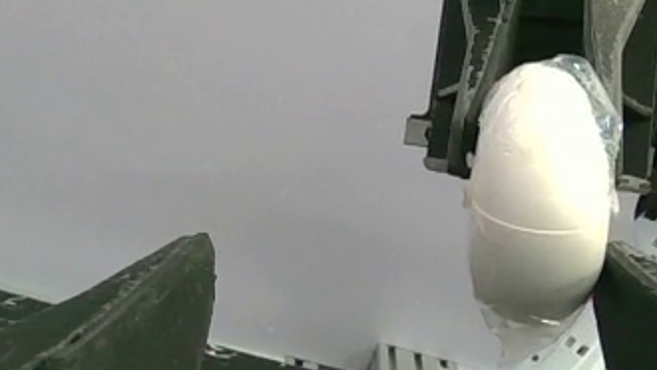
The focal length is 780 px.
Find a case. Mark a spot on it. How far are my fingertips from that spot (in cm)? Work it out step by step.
Where the fingertips would meet: at (399, 261), depth ≈ 14.9 cm
Case: at (536, 184), depth ≈ 12.5 cm
Ahead = object depth - fingertip depth = 12.5 - 14.9 = -2.4 cm
Right of the fingertips ≈ 2.2 cm
Down from the fingertips ≈ -1.5 cm
Distance = sqrt(ahead^2 + right^2 + down^2) = sqrt((-2.4)^2 + 2.2^2 + (-1.5)^2) = 3.6 cm
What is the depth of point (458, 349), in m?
0.859
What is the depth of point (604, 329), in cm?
14.0
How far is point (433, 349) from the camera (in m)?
0.856
